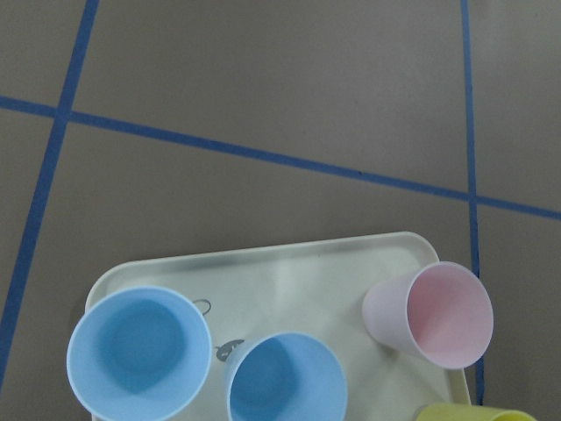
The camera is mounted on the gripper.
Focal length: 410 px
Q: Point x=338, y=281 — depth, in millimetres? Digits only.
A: 363
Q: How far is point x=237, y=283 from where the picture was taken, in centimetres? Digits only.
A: 33.6
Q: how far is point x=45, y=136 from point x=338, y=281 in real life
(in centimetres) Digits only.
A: 26.9
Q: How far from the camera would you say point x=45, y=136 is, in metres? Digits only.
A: 0.317
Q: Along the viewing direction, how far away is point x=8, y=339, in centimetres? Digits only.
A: 28.0
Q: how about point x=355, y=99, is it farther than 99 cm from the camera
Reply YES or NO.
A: NO.
